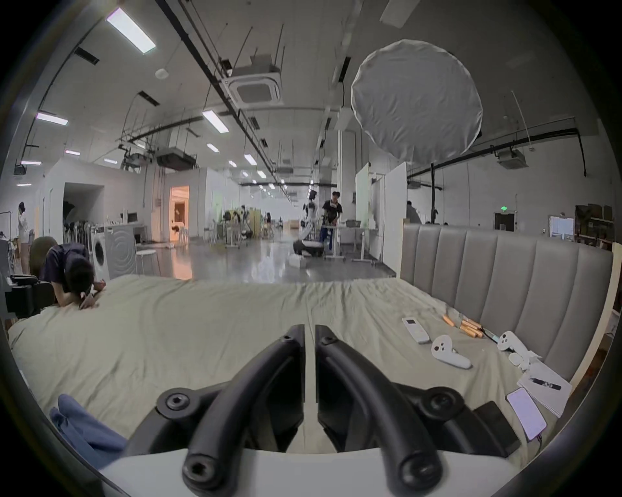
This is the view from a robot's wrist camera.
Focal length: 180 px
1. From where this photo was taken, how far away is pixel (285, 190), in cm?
About 696.2 centimeters.
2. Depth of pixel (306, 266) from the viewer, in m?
3.440 meters.
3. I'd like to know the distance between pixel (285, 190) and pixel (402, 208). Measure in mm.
5320 millimeters or so.
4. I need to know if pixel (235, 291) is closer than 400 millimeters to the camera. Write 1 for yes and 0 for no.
0
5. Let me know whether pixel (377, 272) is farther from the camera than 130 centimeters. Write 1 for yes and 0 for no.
1
